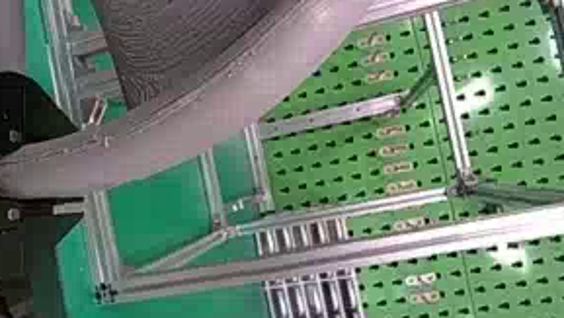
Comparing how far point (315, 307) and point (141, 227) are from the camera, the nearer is point (141, 227).
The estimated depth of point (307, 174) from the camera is 118.2 cm.
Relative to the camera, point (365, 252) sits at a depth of 34.3 cm.
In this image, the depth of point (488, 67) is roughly 112.9 cm.
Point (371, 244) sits 34.4 cm from the camera.
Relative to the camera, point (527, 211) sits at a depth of 32.8 cm.
